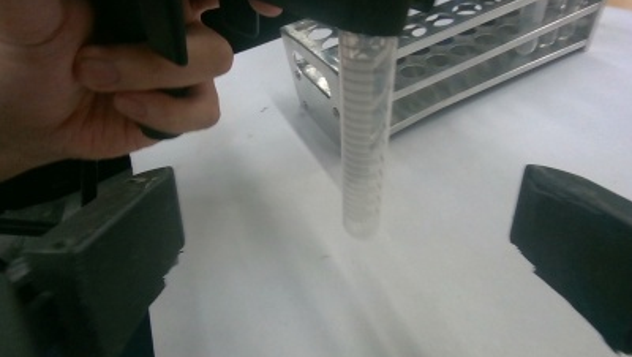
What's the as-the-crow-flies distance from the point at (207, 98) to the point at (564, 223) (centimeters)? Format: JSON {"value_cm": 14.7}
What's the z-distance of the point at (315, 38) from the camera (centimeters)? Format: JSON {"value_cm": 25.3}
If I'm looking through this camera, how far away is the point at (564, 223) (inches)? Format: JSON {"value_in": 2.8}
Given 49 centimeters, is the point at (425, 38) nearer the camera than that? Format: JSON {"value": true}
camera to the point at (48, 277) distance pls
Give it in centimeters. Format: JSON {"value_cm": 5.7}
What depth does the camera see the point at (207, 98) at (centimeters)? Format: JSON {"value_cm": 16.4}
